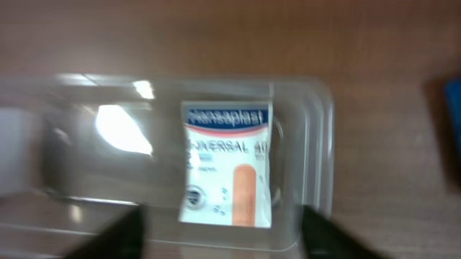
Query: Moving sideways at a steady speed, the container at <88, 171> would exit the picture slowest by heading which way, right or left?
Result: right
Query: Pushing the container at <88, 171> from its left side in the image, would it travel toward the middle or the edge of the photo?
Result: the middle
